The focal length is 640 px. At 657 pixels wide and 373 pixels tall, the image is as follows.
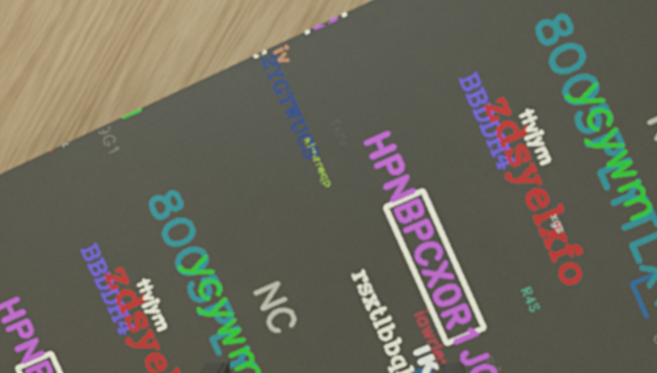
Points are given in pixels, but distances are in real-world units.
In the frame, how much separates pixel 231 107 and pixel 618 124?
10.5cm

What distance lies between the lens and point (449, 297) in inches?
6.91

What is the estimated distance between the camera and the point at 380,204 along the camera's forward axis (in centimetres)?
17.5

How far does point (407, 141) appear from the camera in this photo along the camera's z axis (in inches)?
6.77

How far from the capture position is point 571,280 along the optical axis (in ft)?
0.559

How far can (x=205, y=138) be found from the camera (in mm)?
179

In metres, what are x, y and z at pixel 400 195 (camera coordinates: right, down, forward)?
(0.020, 0.002, 0.174)

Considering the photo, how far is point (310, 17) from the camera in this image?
0.203m

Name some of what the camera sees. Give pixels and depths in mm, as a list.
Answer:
- book (396,238): 176 mm

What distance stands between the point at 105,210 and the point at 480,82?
0.111 meters

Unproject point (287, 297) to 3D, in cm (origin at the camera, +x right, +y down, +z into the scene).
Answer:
(-1.1, 3.1, 18.2)

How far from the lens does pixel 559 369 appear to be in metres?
0.174

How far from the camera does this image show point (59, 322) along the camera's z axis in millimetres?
191
